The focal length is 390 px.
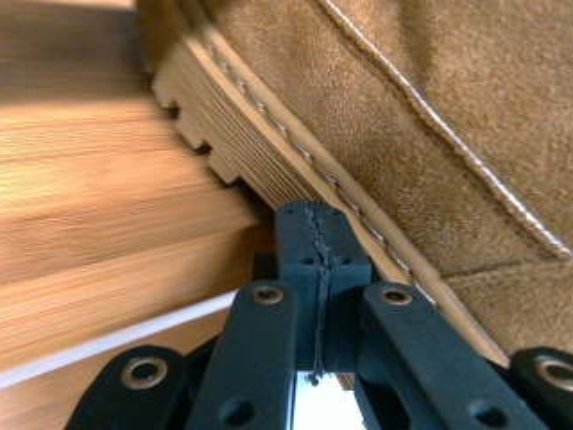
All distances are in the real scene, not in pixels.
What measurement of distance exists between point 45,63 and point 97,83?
2.0 centimetres

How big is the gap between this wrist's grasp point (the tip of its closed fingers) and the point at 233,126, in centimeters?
4.9

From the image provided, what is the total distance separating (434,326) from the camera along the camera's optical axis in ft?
0.213

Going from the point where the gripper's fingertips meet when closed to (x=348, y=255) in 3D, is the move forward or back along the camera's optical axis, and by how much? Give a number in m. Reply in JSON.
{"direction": "back", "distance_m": 0.032}

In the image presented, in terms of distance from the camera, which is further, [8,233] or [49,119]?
[49,119]

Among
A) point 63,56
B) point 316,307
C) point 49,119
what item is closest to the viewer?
point 316,307

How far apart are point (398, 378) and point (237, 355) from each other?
0.083ft

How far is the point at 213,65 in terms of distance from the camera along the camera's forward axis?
0.434 feet

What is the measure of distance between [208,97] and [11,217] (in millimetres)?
71

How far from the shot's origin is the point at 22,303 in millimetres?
89

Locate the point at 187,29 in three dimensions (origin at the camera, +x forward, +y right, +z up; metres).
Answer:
(0.132, -0.034, 0.064)

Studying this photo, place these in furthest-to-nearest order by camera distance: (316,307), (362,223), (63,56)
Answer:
(63,56), (362,223), (316,307)

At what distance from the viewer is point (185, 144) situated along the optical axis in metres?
0.148

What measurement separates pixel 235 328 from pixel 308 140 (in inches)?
2.65

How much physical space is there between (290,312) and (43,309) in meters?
0.063

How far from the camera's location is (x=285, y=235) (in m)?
0.089

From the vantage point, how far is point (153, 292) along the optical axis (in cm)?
10.2

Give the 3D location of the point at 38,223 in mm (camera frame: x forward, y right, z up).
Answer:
(104, -68, -2)

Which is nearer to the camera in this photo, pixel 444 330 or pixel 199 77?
pixel 444 330

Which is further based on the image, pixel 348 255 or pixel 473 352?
pixel 348 255

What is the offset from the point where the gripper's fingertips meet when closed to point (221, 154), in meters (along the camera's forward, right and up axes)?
(0.026, -0.030, 0.029)

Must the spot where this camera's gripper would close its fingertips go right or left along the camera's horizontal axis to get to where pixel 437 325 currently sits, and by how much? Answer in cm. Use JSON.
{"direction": "right", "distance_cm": 1.9}

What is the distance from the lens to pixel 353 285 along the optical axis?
8.0 cm

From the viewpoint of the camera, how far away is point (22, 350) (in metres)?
0.083

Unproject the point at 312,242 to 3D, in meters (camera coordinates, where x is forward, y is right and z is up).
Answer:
(0.086, 0.006, -0.006)

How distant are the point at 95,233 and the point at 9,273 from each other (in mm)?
22

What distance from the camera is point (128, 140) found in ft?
0.448
